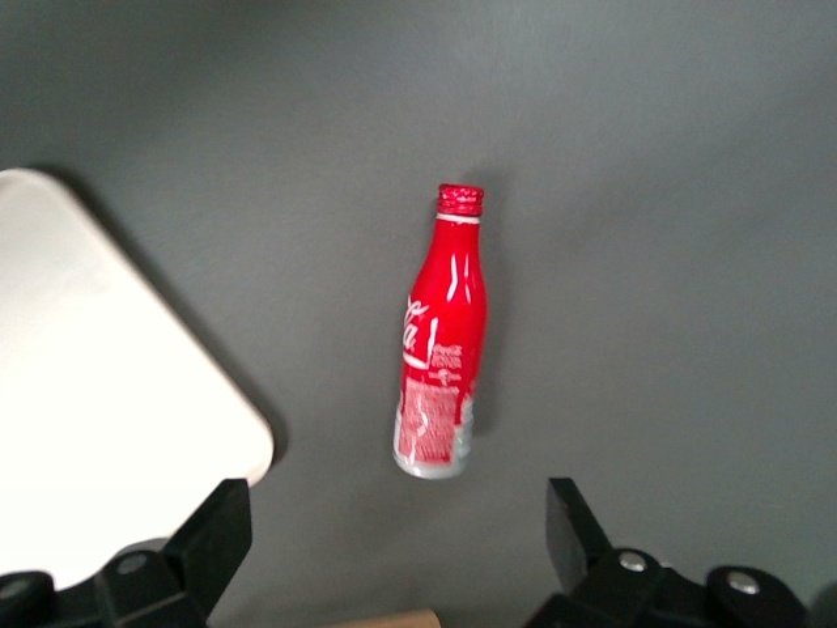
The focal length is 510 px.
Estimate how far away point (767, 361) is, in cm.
35.1
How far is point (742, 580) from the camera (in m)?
0.088
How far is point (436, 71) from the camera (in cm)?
30.7
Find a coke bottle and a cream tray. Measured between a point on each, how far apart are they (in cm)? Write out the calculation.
Coke bottle: pixel (444, 346), depth ≈ 29.7 cm
Cream tray: pixel (92, 393), depth ≈ 35.8 cm
Gap across the image ≈ 25.3 cm
Depth gap = 35.8 − 29.7 = 6.1 cm
Straight-line distance = √(gap across the image² + depth gap²) = √(25.3² + 6.1²) = 26.0 cm
